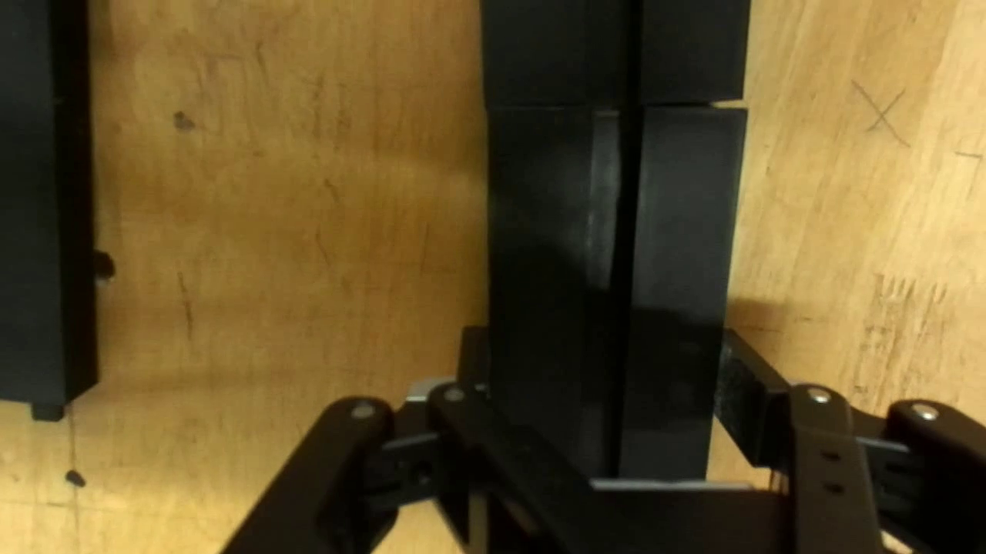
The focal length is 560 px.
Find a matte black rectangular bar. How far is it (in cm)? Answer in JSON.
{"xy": [693, 135], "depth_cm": 13.5}
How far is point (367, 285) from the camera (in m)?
0.16
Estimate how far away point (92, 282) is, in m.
0.16
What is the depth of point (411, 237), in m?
0.16
